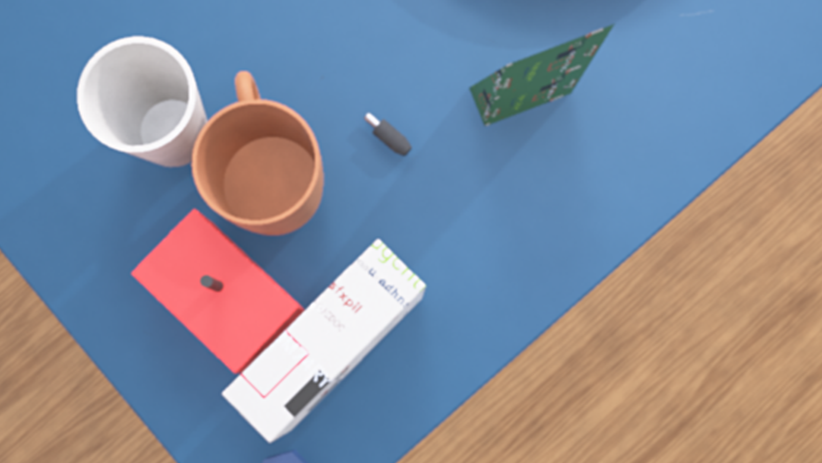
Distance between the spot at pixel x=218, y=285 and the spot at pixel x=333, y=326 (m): 0.079 metres
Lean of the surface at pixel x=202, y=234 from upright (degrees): 90 deg
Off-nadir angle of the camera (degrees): 10 deg
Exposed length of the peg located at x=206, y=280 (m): 0.030 metres
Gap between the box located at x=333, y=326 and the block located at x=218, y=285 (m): 0.008 metres
